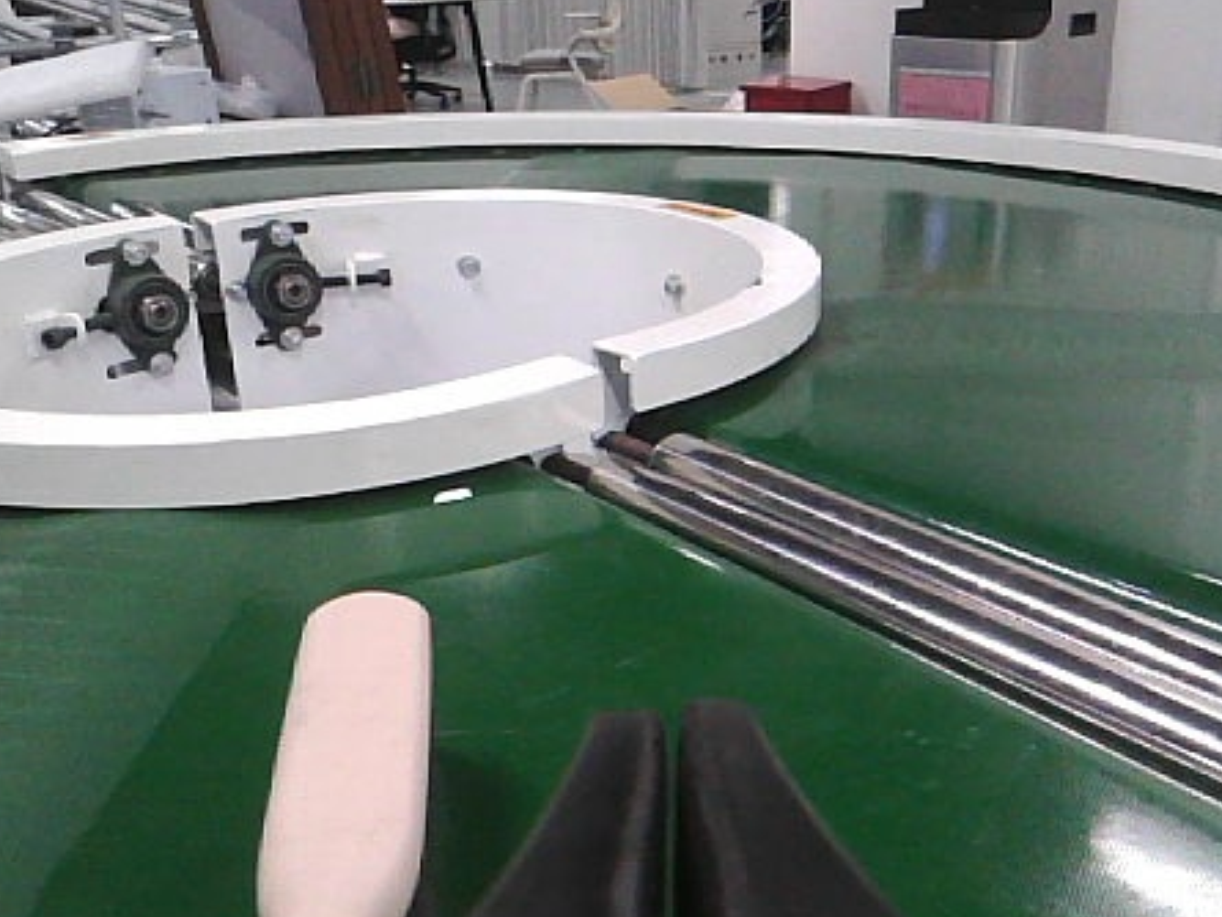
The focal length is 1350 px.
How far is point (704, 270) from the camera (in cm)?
103.3
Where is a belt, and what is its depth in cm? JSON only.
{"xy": [1020, 484], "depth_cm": 64.6}
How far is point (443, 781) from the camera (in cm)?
42.8
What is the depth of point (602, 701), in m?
0.470
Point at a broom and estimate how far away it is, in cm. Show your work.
Position in the image: (344, 814)
Endpoints: (258, 859), (414, 888)
Apparent size = sqrt((414 - 258)^2 + (888 - 859)^2) = 159 px
Physical size ≈ 3.8 cm
Depth = focal length * physical size / apparent size = 1350 * 3.8 / 159 = 32.3 cm
